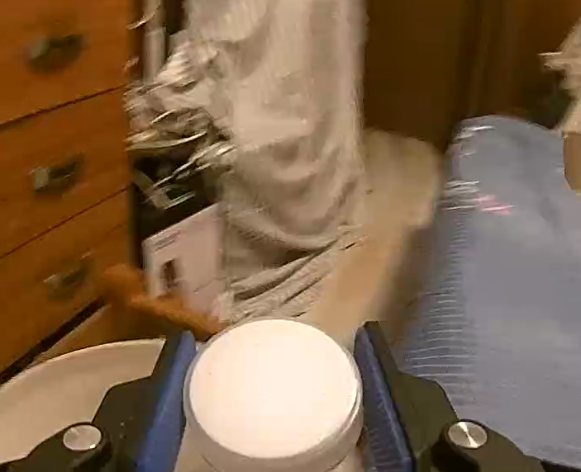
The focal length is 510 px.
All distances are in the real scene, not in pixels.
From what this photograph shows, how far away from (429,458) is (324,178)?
1382mm

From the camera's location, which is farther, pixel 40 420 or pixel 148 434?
pixel 40 420

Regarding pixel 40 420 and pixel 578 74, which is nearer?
pixel 40 420

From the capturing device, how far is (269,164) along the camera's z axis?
114.5 cm

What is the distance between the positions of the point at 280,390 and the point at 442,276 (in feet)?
1.53

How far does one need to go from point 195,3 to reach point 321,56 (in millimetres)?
420

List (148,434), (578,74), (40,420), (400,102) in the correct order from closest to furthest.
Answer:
(148,434)
(40,420)
(578,74)
(400,102)

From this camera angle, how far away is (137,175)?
892 mm

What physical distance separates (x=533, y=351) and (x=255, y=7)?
102.8 centimetres

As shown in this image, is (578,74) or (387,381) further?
(578,74)

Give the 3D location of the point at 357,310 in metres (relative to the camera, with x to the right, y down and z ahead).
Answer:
(0.174, 0.194, 1.303)

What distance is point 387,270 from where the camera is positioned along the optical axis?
1485 millimetres

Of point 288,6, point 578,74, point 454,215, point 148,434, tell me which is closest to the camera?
point 148,434

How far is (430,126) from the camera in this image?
2554 mm

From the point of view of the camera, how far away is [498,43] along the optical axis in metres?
1.84

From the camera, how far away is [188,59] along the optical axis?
1.09m

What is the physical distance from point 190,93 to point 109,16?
424mm

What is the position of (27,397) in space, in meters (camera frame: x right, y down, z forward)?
(-0.174, 0.109, 0.294)

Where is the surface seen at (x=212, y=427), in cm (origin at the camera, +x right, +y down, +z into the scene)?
(-1.4, 3.6, 8.9)

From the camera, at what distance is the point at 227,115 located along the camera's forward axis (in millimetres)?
1101

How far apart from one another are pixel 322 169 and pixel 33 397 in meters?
1.19

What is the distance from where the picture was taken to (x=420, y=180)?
6.936 ft

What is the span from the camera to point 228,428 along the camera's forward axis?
89 millimetres
